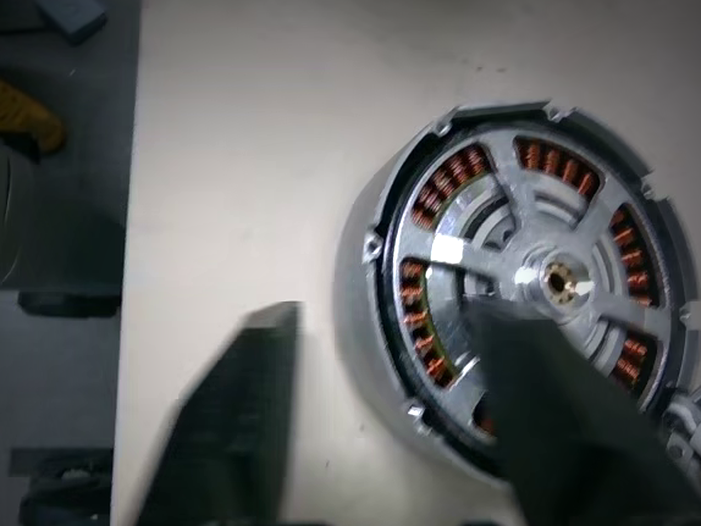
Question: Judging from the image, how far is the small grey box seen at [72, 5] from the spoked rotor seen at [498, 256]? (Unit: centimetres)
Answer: 96.1 cm

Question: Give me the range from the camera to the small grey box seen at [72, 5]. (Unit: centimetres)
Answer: 79.8 cm

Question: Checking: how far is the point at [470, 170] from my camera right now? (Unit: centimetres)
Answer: 11.9 cm

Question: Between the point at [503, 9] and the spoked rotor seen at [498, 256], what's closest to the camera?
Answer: the spoked rotor seen at [498, 256]

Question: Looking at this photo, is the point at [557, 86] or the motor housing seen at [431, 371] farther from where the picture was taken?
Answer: the point at [557, 86]

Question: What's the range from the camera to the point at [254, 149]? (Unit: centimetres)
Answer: 12.1 cm

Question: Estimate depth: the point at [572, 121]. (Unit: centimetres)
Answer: 12.4 cm

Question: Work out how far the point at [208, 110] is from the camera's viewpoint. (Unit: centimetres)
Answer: 11.9 cm

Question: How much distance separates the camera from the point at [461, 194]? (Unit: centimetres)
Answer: 11.6 cm

